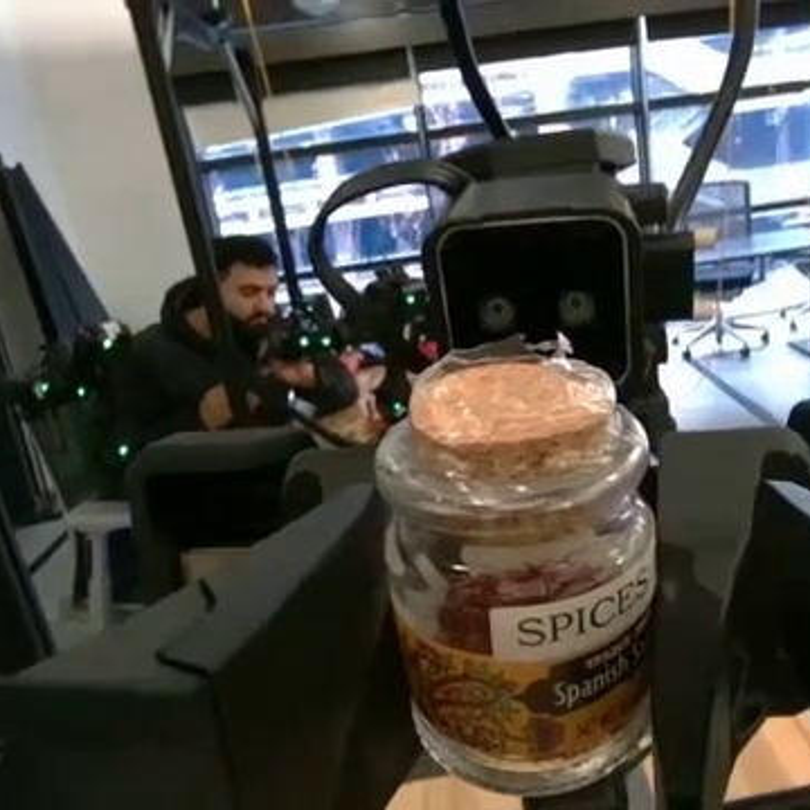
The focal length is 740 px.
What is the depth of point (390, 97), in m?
3.417
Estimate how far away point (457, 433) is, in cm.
8.7
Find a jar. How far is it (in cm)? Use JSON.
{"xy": [511, 462], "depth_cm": 8.5}
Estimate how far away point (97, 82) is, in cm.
289.4
